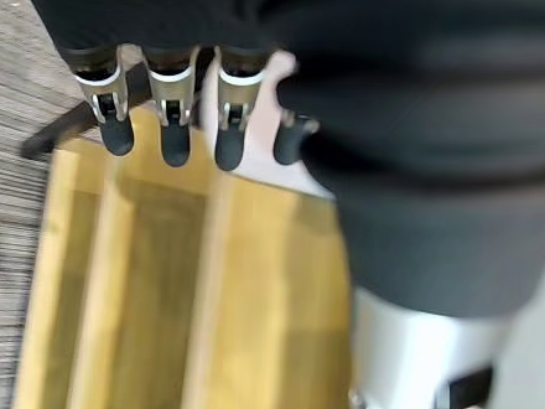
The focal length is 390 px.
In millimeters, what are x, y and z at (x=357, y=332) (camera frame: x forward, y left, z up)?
(69, -15, -23)

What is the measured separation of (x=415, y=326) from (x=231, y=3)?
5.8 centimetres

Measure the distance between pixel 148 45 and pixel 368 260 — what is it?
0.193ft

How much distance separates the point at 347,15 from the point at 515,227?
0.03 metres

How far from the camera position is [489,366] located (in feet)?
0.21

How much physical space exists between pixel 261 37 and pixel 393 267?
4.2 centimetres

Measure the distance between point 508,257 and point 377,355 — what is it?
0.084 ft

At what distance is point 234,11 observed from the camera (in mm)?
64

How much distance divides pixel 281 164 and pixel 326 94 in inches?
4.20

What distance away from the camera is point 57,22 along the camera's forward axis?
0.07m

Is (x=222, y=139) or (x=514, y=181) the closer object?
(x=514, y=181)

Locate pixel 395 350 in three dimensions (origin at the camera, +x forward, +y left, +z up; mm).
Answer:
(64, -20, -24)

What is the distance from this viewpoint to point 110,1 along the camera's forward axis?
0.06 meters

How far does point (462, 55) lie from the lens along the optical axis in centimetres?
4.5

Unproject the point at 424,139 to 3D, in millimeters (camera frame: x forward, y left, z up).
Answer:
(50, -18, 8)

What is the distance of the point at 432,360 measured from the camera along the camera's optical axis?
0.06 meters

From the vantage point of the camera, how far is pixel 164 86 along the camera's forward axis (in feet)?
0.44

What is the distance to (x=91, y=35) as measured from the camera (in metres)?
0.07

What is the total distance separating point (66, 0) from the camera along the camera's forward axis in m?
0.06

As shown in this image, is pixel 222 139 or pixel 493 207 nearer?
pixel 493 207

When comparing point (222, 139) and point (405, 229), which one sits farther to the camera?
point (222, 139)
